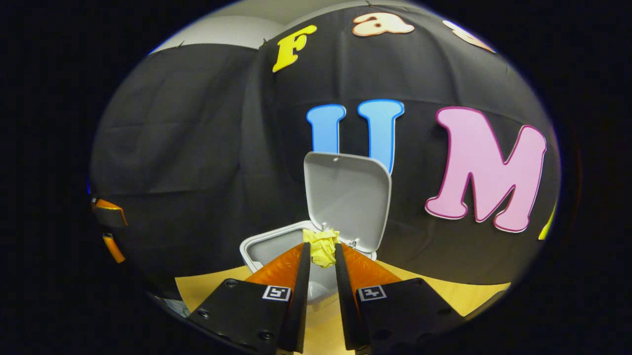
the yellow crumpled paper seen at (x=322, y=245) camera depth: 5.5 in
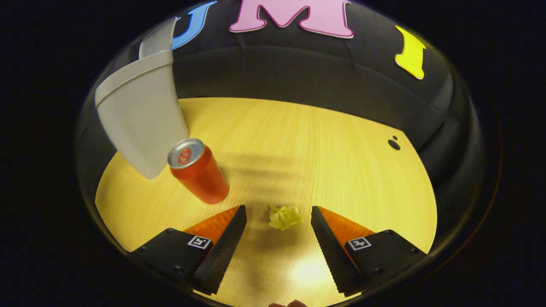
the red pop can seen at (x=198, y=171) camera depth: 6.0 in
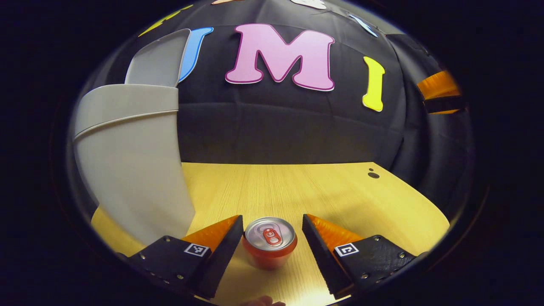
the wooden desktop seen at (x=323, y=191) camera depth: 15.3 in
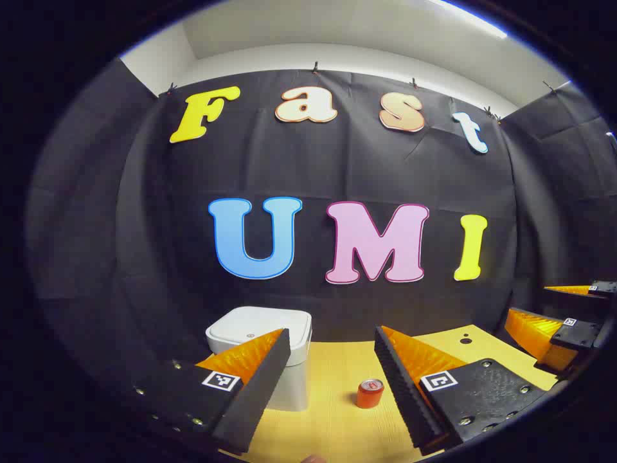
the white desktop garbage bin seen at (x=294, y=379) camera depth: 12.6 in
